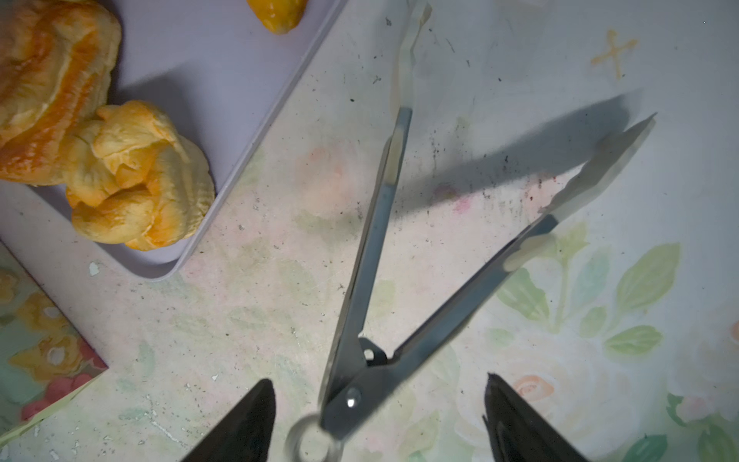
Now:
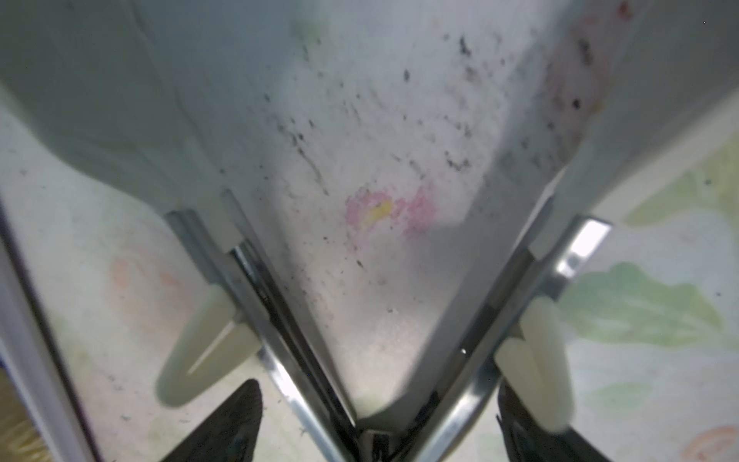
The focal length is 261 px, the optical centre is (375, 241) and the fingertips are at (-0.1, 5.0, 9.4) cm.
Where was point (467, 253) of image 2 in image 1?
[471, 232]
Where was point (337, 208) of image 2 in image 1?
[434, 184]
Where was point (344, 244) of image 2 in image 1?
[427, 200]
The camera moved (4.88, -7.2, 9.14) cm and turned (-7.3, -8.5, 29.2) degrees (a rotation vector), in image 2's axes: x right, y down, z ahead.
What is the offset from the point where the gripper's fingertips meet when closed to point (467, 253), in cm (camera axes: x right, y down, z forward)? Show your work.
In image 1: (471, 232)
Lens distortion: small
With the camera's turn undone = (471, 232) rotated by (7.3, 8.5, -29.2) degrees = (492, 138)
Parallax in y = 138 − 253 = -115 px
Pixels from centre = 138 − 241 = -103 px
Depth = (focal length × move down − pixels from centre × move ahead) / parallax = (261 × (-7.2) − (-103) × 9.14) / (-115) = (-1879.2 − (-941.42)) / (-115) = -937.78 / (-115) = 8.2 cm
Right of the camera = (x − centre x) × depth / focal length = (467 − 375) × 8.2 / 261 = 2.9 cm
Down from the camera = (y − centre y) × depth / focal length = (253 − 241) × 8.2 / 261 = 0.4 cm
From the fingertips = (right, down, depth) − fingertips = (2.9, 0.4, 8.2) − (-0.1, 5.0, 9.4) = (3.0, -4.6, -1.2) cm
Is that point where the fingertips would close? no
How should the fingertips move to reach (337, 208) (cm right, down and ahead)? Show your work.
In image 1: (434, 184)
Lens distortion: small
With the camera's turn undone = (434, 184) rotated by (7.3, 8.5, -29.2) degrees = (431, 113)
Parallax in y = 113 − 208 = -95 px
Pixels from centre = 113 − 241 = -128 px
Depth = (focal length × move down − pixels from centre × move ahead) / parallax = (261 × (-7.2) − (-128) × 9.14) / (-95) = (-1879.2 − (-1169.92)) / (-95) = -709.28 / (-95) = 7.5 cm
Right of the camera = (x − centre x) × depth / focal length = (337 − 375) × 7.5 / 261 = -1.1 cm
Down from the camera = (y − centre y) × depth / focal length = (208 − 241) × 7.5 / 261 = -0.9 cm
From the fingertips = (right, down, depth) − fingertips = (-1.1, -0.9, 7.5) − (-0.1, 5.0, 9.4) = (-1.0, -5.9, -1.9) cm
Is that point where the fingertips would close? no
